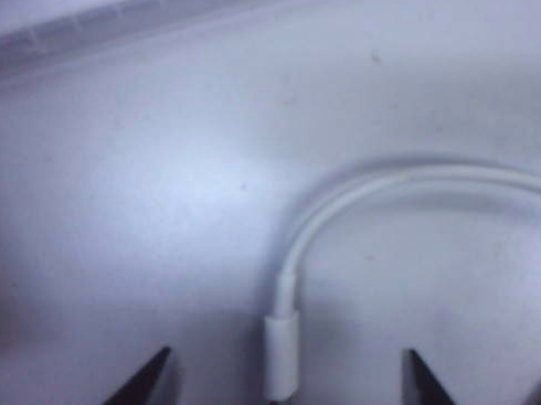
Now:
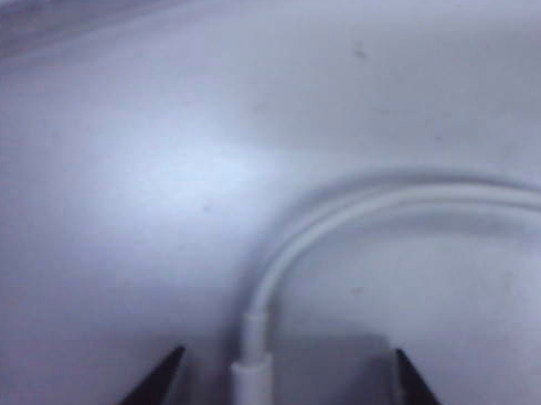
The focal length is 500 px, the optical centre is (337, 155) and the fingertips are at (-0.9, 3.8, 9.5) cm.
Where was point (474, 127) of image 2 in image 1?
[471, 120]
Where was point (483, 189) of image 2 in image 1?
[478, 170]
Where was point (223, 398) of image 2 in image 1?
[257, 349]
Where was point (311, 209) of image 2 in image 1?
[330, 188]
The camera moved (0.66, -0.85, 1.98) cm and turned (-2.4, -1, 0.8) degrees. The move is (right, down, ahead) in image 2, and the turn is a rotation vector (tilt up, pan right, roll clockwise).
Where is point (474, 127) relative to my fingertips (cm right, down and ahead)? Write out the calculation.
In image 1: (471, 120)
Lens distortion: small
With the camera's turn undone = (471, 120) rotated by (2.4, 1, -0.8) degrees = (480, 97)
Parallax in y = 97 - 127 = -30 px
Pixels from centre = 97 - 155 = -58 px
Depth = (focal length * move down - pixels from centre * move ahead) / parallax = (500 * (-0.85) - (-58) * 1.98) / (-30) = (-425 - (-114.84)) / (-30) = -310.16 / (-30) = 10.3 cm
Right of the camera = (x - centre x) * depth / focal length = (474 - 337) * 10.3 / 500 = 2.8 cm
Down from the camera = (y - centre y) * depth / focal length = (127 - 155) * 10.3 / 500 = -0.6 cm
Offset = (right, down, depth) - fingertips = (2.8, -0.6, 10.3) - (-0.9, 3.8, 9.5) = (3.7, -4.4, 0.8) cm
Is that point where the fingertips would close? no
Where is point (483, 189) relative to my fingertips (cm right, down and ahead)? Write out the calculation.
In image 1: (478, 170)
Lens distortion: small
With the camera's turn undone = (478, 170) rotated by (2.4, 1, -0.8) degrees = (487, 147)
Parallax in y = 147 - 189 = -42 px
Pixels from centre = 147 - 155 = -8 px
Depth = (focal length * move down - pixels from centre * move ahead) / parallax = (500 * (-0.85) - (-8) * 1.98) / (-42) = (-425 - (-15.84)) / (-42) = -409.16 / (-42) = 9.7 cm
Right of the camera = (x - centre x) * depth / focal length = (483 - 337) * 9.7 / 500 = 2.8 cm
Down from the camera = (y - centre y) * depth / focal length = (189 - 155) * 9.7 / 500 = 0.7 cm
Offset = (right, down, depth) - fingertips = (2.8, 0.7, 9.7) - (-0.9, 3.8, 9.5) = (3.7, -3.1, 0.2) cm
Is that point where the fingertips would close? no
